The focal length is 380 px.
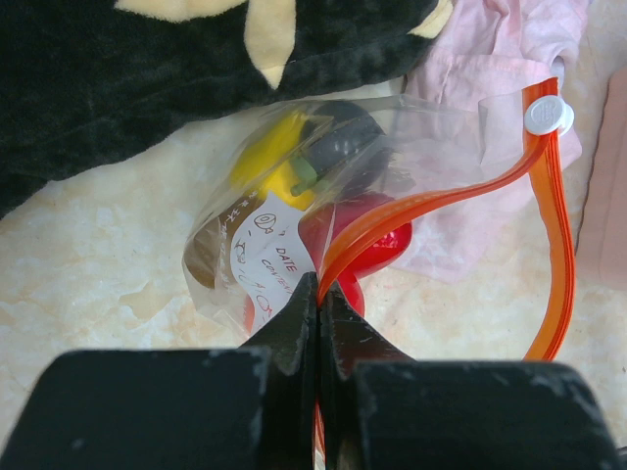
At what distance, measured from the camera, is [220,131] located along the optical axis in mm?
342

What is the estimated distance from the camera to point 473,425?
0.100 feet

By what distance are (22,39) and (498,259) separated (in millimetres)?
412

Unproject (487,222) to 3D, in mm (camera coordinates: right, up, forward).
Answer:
(161, 12, 363)

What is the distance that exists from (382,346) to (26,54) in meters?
0.223

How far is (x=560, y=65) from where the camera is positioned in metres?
0.368

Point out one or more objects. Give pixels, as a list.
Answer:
- zip-top bag [224,206]

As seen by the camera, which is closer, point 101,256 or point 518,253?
point 101,256

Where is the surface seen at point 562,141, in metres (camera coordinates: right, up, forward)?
(0.221, 0.085, 0.343)

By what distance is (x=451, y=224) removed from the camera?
1.199ft

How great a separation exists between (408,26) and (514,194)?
180 mm

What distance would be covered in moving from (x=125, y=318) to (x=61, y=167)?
0.435 ft

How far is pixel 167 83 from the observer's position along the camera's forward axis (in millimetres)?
254

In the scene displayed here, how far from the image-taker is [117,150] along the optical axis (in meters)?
0.270

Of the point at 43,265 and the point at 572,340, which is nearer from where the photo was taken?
the point at 43,265

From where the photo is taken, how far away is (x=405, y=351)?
374 mm

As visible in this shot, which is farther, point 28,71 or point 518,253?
point 518,253

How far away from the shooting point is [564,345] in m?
0.413
